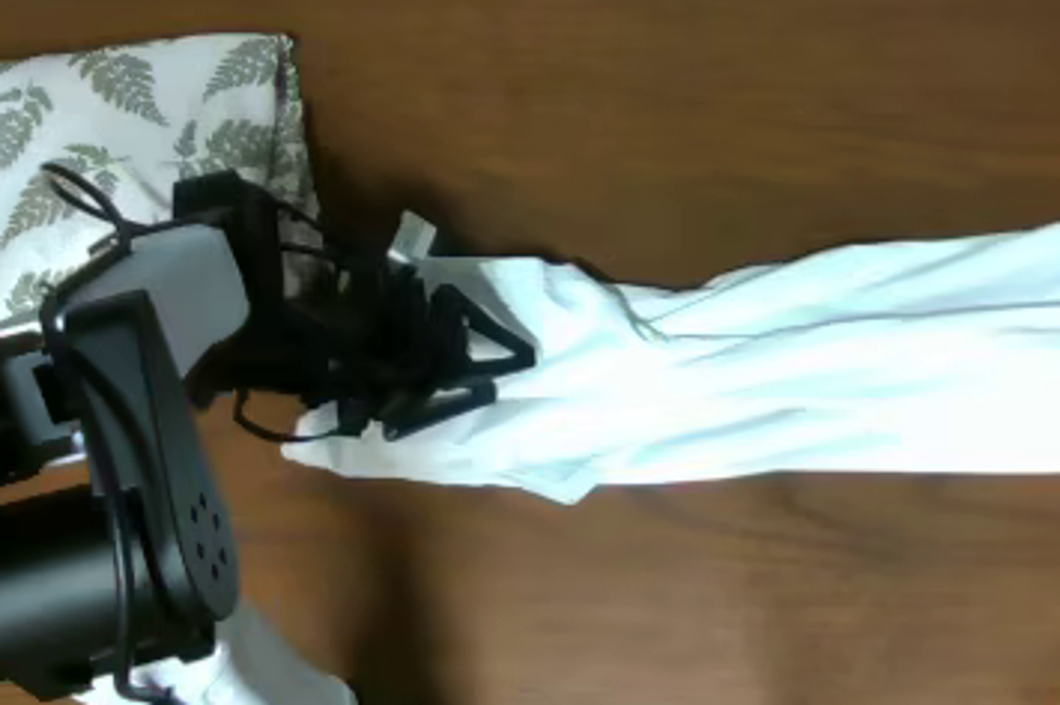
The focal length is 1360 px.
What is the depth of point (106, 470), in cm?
48.1
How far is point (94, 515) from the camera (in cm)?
48.2
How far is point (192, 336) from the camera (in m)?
0.622
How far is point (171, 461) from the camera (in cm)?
49.1
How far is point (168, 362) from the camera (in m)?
0.516
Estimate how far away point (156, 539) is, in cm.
47.6
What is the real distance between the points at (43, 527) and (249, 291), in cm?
24.3
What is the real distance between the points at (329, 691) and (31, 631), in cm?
23.1
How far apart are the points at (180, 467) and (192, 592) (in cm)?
4.7
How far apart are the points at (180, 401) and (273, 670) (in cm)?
16.5
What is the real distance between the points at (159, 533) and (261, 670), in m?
0.150
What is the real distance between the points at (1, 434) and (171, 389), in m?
0.071
